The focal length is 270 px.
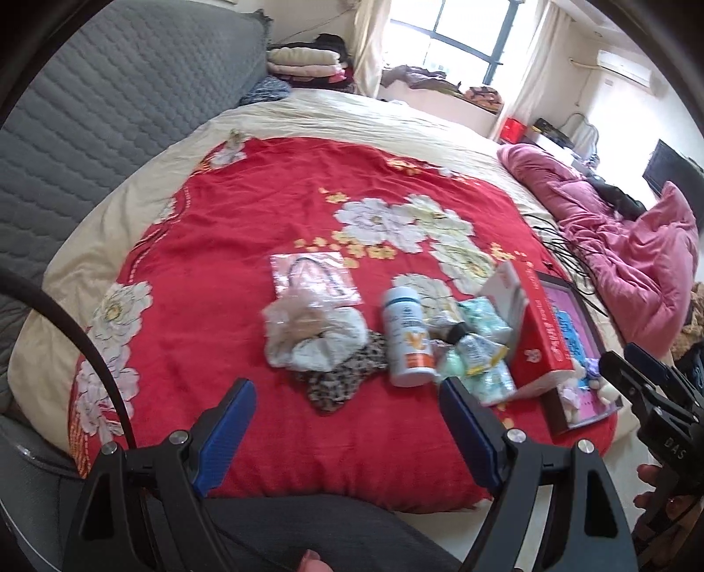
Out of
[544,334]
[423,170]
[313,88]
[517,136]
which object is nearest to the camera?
[544,334]

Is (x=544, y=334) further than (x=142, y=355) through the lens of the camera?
Yes

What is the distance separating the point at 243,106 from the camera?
914mm

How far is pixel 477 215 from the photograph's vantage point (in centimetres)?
57.7

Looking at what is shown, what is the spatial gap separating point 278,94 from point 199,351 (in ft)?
4.557

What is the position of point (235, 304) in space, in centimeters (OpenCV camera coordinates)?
(-13.2, -0.5, 29.6)

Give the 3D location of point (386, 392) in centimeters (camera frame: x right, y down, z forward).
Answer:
(3.9, 8.8, 27.2)

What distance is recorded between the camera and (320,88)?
1355mm

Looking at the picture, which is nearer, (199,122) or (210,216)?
(210,216)

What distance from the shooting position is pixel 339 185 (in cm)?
52.2

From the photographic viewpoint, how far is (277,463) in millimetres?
212

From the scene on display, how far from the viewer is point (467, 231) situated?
514 mm

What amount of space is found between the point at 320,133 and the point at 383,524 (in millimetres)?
917

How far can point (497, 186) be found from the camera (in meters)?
0.791

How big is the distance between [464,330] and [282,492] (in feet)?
0.870

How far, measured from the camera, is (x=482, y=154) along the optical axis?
1037mm

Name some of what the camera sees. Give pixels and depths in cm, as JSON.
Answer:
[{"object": "red floral blanket", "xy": [264, 211], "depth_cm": 41.2}, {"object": "pink pouch", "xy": [315, 280], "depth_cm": 32.1}, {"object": "white pill bottle", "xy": [407, 339], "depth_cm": 27.6}]

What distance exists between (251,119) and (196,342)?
858mm
